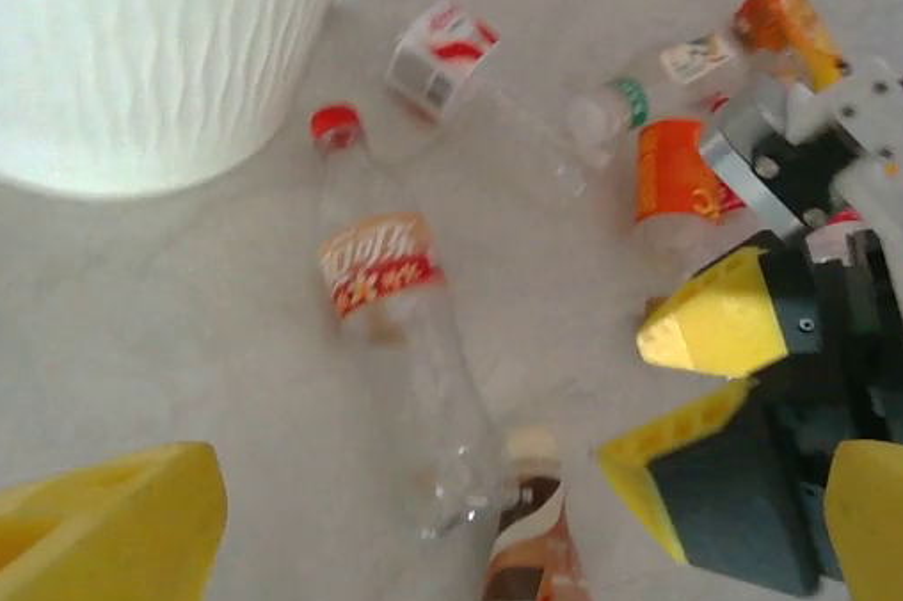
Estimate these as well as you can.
Suppose wrapping paper unrolled sideways across the frame reached the red-white label seen at (445, 61) first and the orange label seen at (681, 171) second. Which edge, right or left, did it start at? Answer in JSON.
Answer:
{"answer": "left"}
Suppose a bug flipped the camera feed horizontally. Would the orange label seen at (681, 171) then show up to the left or right of the red-white label seen at (445, 61)? Answer in JSON.
Answer:
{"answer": "left"}
